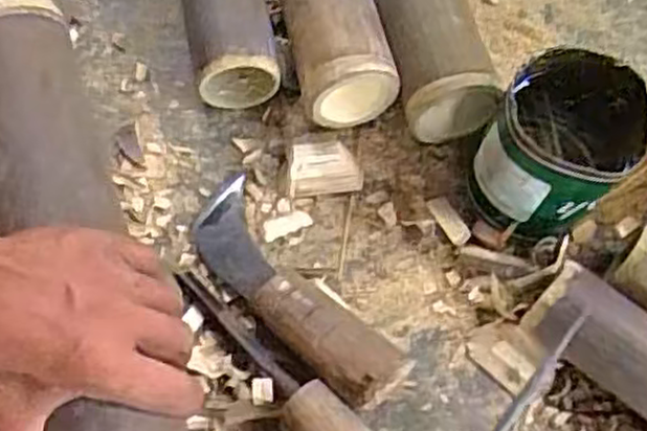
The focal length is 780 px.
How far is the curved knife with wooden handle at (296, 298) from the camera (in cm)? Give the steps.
Edge pixels: (208, 202), (383, 398)
Real span ≈ 18.5 cm
Apparent span = √((383 − 208)² + (398 − 202)²) = 263 px
Depth = focal length × real span / apparent span = 780 × 18.5 / 263 = 54.9 cm
